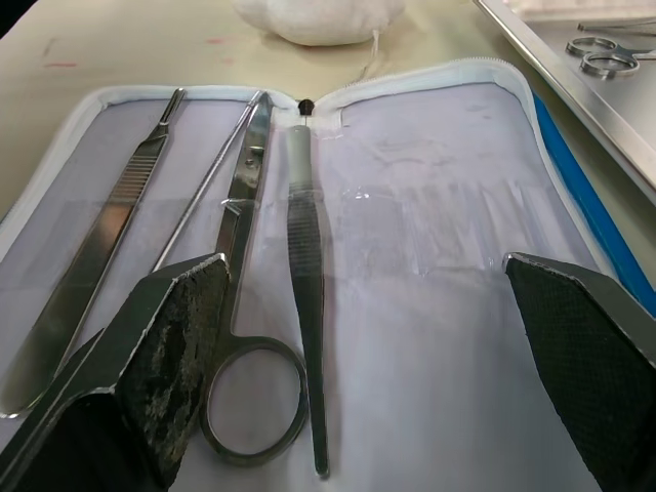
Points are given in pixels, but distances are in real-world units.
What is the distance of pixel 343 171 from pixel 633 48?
0.611 feet

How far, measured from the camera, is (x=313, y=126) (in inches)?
5.90

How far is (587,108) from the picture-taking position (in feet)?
0.441

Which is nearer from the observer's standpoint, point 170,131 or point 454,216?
point 454,216

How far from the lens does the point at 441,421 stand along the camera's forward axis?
0.084m

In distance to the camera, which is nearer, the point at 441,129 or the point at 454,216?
the point at 454,216

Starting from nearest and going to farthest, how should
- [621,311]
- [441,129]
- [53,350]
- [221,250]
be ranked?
[621,311]
[53,350]
[221,250]
[441,129]

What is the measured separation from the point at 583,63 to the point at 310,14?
136 mm

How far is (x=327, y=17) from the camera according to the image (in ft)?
0.619

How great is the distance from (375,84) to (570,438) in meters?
0.129

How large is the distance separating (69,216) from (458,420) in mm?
124

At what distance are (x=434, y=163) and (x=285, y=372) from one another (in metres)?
0.081

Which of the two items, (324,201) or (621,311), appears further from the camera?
(324,201)

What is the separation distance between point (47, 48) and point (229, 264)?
0.229m

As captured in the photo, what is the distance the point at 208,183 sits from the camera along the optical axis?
0.434ft

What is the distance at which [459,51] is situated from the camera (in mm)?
209

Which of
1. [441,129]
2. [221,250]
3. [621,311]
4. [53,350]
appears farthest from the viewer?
[441,129]

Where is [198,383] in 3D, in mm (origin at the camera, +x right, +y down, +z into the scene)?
(-25, 28, 78)

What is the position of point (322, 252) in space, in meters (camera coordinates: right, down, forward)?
(-0.002, 0.003, 0.110)

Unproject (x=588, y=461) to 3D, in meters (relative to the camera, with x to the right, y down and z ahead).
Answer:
(0.045, 0.038, 0.068)

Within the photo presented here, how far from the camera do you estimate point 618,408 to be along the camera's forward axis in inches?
2.37

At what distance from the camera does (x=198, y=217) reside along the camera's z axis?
0.403 feet

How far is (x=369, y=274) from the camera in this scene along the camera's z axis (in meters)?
0.107
